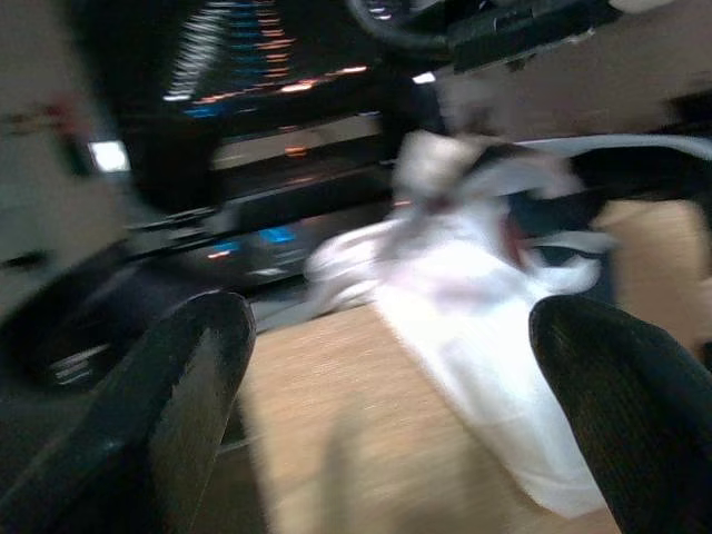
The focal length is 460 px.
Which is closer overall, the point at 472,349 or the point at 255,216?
the point at 472,349

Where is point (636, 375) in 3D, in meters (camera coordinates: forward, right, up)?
(0.067, 0.041, -0.016)

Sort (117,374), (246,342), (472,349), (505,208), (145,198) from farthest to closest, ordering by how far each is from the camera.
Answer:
1. (145,198)
2. (505,208)
3. (472,349)
4. (246,342)
5. (117,374)

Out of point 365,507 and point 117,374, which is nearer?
point 117,374

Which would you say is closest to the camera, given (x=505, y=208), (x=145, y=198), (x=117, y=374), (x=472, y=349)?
(x=117, y=374)

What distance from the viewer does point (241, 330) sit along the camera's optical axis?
0.314 ft

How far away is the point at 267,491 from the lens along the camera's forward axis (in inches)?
9.52

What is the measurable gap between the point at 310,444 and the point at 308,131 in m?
0.461

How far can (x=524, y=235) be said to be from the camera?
0.258m

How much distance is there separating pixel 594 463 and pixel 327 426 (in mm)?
179

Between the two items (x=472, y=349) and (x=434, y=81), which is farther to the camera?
(x=434, y=81)

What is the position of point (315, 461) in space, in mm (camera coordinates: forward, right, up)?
(242, -24, -102)

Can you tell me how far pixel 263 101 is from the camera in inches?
22.62

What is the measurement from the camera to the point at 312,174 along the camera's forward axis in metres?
0.628

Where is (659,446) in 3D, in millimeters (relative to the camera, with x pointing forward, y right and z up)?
(63, 42, -25)

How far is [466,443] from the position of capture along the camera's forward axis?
0.782ft

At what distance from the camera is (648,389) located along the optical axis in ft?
0.212

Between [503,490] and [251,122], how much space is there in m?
0.503

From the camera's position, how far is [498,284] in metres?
0.243

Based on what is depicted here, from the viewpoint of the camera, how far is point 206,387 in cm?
7.5

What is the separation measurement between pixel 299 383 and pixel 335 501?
0.219 ft

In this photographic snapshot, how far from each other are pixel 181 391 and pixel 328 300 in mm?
189
